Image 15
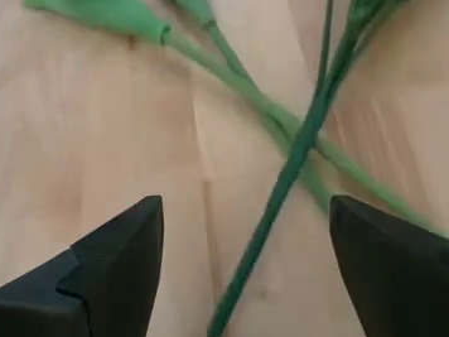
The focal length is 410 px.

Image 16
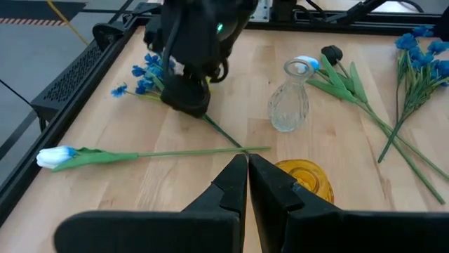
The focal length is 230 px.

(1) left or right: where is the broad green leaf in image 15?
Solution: Left
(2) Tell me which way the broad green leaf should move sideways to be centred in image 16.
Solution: Left
